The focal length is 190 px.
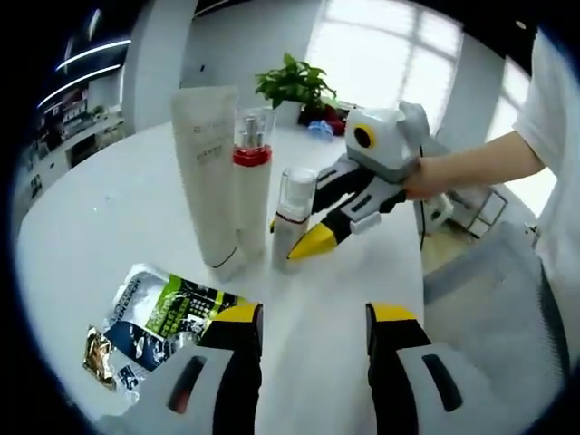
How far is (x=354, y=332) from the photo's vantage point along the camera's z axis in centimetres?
17.7

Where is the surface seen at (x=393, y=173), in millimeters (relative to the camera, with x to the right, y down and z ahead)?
(84, -49, 173)

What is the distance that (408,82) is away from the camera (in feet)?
4.71

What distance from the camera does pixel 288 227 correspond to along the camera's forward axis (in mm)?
173

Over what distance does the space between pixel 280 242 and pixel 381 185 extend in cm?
11.9

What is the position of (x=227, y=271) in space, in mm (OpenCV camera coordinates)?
(-87, 52, 189)

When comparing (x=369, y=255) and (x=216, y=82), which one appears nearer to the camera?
(x=369, y=255)

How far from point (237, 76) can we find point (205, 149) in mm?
2766

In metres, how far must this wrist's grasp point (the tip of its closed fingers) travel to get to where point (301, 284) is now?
0.09

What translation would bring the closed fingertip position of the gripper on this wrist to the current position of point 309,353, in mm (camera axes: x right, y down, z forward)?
(3, 73, 27)

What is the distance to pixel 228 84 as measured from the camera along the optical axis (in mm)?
1969

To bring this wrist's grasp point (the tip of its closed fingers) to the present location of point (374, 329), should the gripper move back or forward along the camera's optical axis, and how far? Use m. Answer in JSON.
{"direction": "back", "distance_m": 0.046}

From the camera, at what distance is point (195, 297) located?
164 mm

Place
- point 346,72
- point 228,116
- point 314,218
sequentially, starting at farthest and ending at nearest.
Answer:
point 346,72 > point 314,218 > point 228,116

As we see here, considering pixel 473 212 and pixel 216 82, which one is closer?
pixel 473 212

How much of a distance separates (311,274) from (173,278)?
0.546 ft

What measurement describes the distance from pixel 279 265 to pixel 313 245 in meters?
0.06

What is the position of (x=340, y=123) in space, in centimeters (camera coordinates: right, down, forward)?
(14.8, -47.5, 82.1)

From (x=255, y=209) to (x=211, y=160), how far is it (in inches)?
3.17

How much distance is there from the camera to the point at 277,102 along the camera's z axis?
2.334 feet

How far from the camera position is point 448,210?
101.8 cm

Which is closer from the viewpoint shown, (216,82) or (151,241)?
(151,241)

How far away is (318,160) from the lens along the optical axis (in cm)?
52.7

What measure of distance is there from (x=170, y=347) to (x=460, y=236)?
252.7 centimetres

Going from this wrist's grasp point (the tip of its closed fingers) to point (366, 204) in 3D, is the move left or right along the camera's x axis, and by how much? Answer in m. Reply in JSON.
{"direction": "right", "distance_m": 0.059}

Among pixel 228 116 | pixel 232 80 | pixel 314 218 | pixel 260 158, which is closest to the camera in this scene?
pixel 228 116

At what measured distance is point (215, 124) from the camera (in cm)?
10.3
